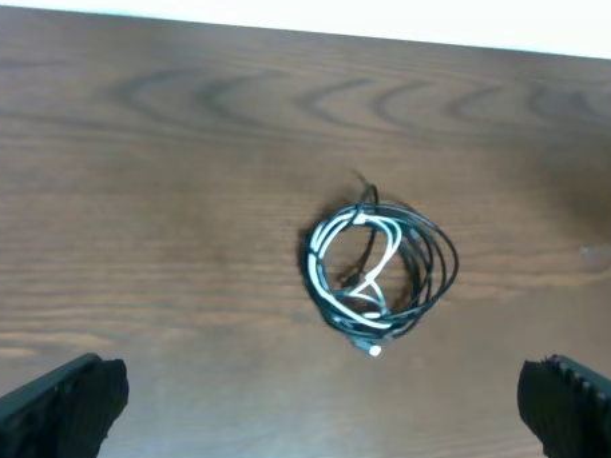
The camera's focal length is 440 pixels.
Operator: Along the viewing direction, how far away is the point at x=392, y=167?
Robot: The range from the camera to the point at x=392, y=167 is 51.2 centimeters.
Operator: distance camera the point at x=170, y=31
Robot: The z-distance from the camera to the point at x=170, y=31 is 49.1 centimeters.
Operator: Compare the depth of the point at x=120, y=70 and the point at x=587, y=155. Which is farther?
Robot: Of the point at x=120, y=70 and the point at x=587, y=155, the one with the larger depth is the point at x=587, y=155.
